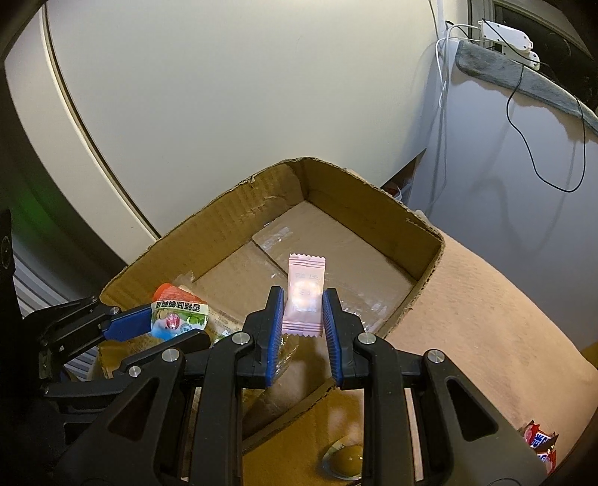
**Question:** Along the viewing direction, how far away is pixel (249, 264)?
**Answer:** I'd estimate 22.0 cm.

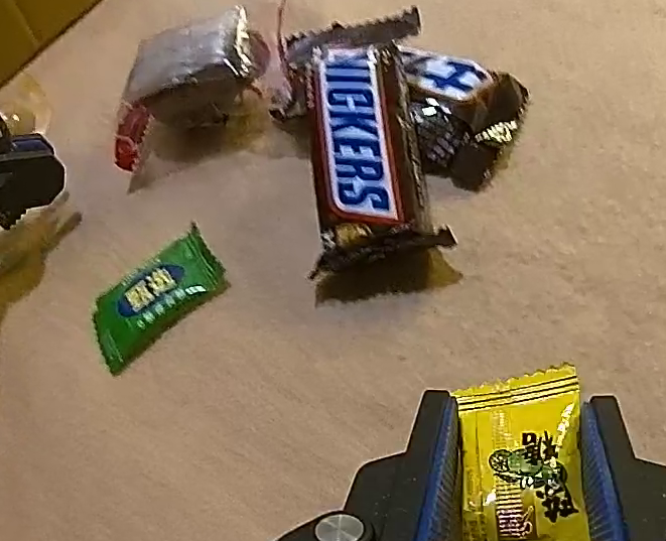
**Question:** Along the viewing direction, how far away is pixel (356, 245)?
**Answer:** I'd estimate 15.7 cm.

